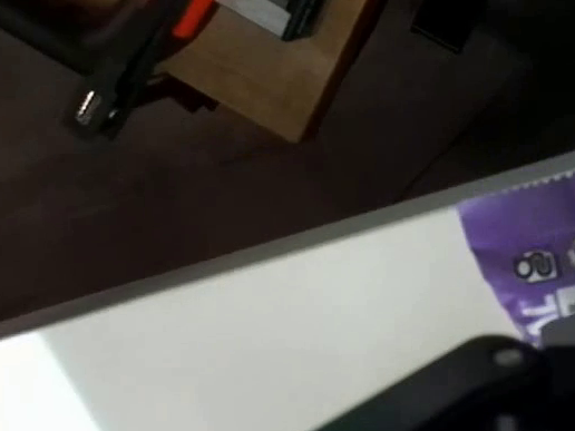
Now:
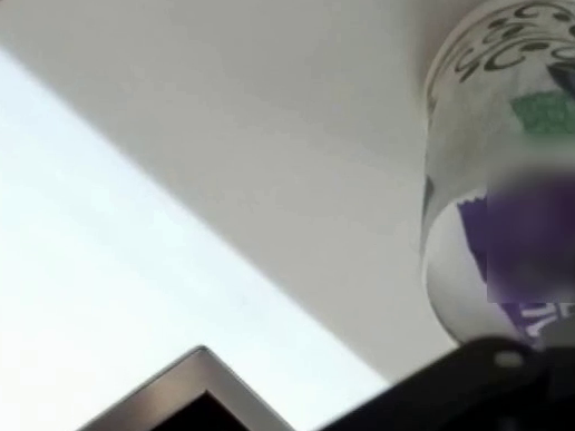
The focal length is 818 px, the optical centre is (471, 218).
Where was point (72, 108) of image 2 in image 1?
[88, 411]
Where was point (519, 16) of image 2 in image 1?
out of view
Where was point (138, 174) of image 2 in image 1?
out of view
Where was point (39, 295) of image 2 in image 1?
out of view
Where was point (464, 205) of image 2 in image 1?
moved
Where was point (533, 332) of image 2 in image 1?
moved
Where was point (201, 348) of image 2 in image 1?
out of view
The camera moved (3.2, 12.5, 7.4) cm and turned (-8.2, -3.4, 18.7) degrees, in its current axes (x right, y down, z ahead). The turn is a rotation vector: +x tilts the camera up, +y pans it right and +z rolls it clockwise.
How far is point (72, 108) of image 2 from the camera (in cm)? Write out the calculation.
In image 1: (88, 411)
Lens distortion: small
Corrected for the turn = (88, 411) rotated by (8.2, 3.4, -18.7) degrees = (214, 388)
Disparity in y = 388 - 108 = 280 px
Pixels from centre = 388 - 218 = 170 px
Depth = (focal length * move down - pixels from centre * move ahead) / disparity = (818 * 12.5 - 170 * 7.4) / 280 = (10225 - 1258) / 280 = 8967 / 280 = 32.0 cm
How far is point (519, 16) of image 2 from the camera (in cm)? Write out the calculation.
In image 1: out of view, so can't triangulate
Depth ~ 26.4 cm
